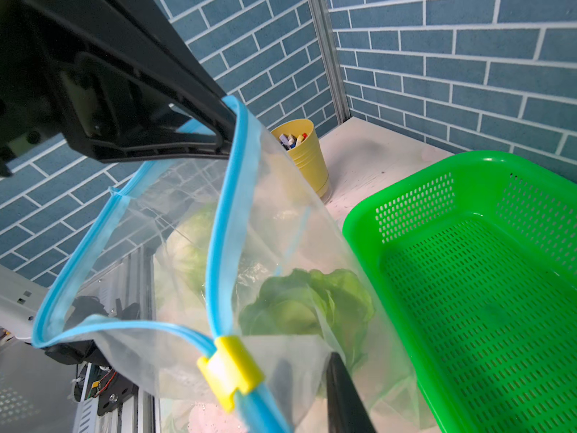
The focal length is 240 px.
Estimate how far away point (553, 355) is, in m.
0.271
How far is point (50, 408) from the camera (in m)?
0.465
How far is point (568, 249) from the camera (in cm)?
30.2
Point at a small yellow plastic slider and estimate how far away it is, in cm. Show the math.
Position in the image: (232, 373)
Edges: (209, 384), (251, 356)
Size in pixels = √((251 − 209)² + (384 − 356)²) = 50 px
Physical size ≈ 1.4 cm
Distance from the camera = focal length × physical size ÷ size in pixels = 240 × 1.4 ÷ 50 = 6.7 cm
